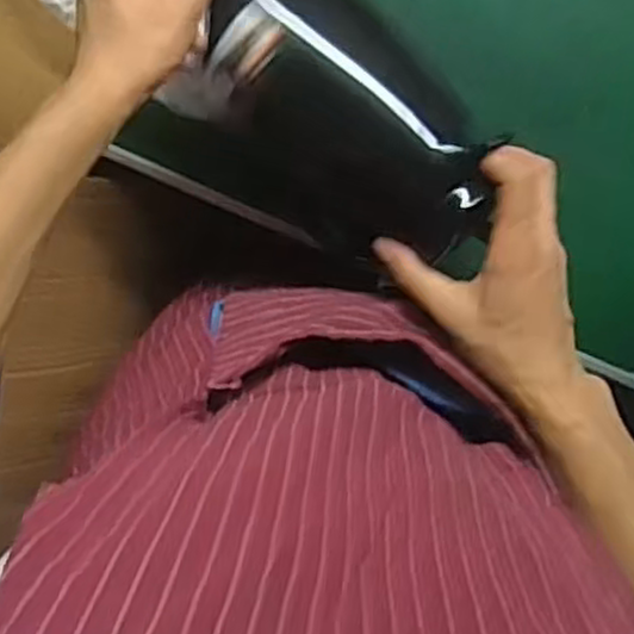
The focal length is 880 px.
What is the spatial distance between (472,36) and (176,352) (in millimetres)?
318

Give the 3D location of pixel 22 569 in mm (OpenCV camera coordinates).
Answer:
(-89, 75, 277)

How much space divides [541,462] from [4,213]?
312 millimetres

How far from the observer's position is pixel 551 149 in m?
0.673

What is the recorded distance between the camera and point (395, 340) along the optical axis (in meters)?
0.516

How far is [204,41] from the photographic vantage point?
0.505m

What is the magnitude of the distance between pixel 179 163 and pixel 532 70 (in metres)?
0.274

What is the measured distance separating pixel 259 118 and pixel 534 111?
0.217 m

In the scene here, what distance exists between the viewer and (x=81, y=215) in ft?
2.232

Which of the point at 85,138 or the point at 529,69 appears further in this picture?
the point at 529,69

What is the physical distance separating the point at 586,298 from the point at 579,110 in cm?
14.7

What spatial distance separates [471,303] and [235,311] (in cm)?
15.3

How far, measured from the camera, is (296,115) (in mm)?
590

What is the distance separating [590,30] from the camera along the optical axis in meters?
0.641

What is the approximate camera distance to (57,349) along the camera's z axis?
0.719 m

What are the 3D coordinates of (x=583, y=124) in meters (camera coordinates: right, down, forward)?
(0.203, -0.147, 0.662)

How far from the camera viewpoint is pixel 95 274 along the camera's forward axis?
710mm

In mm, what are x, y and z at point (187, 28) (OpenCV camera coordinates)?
(-73, -164, 487)

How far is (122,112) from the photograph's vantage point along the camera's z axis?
47.3cm
